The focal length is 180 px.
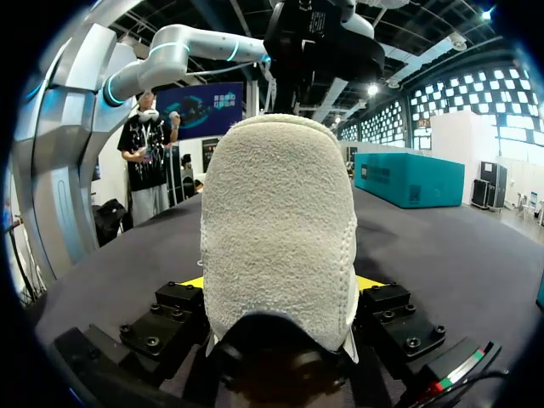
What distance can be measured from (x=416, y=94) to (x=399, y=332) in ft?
24.82

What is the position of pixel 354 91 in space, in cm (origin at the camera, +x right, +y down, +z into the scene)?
(281.7, -464.4, 554.9)

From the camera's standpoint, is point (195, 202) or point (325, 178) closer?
point (325, 178)

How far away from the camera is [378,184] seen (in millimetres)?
502

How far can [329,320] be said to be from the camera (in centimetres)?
5.3

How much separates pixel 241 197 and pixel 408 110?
741.0 centimetres

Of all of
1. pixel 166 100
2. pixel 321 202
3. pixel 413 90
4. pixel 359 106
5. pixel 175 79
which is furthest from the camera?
pixel 359 106

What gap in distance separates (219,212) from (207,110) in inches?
78.55

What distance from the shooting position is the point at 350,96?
19.175 feet

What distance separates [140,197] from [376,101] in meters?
7.74

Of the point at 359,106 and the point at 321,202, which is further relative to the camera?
the point at 359,106

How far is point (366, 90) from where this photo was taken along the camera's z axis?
17.219ft

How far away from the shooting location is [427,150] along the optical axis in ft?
14.24

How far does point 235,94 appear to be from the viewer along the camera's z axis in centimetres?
161.5

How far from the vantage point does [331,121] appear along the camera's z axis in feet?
22.19

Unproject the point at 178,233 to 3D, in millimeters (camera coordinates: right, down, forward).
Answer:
(-188, 44, 280)

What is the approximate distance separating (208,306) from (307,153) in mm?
69

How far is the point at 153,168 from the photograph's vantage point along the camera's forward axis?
1090mm

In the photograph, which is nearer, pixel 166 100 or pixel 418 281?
pixel 418 281

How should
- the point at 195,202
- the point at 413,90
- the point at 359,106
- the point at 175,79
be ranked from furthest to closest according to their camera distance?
1. the point at 359,106
2. the point at 413,90
3. the point at 195,202
4. the point at 175,79

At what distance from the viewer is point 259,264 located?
2.20 inches

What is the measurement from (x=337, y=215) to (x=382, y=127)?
764.7 centimetres

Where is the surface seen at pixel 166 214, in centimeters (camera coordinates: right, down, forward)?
(-30.5, 1.5, 39.3)
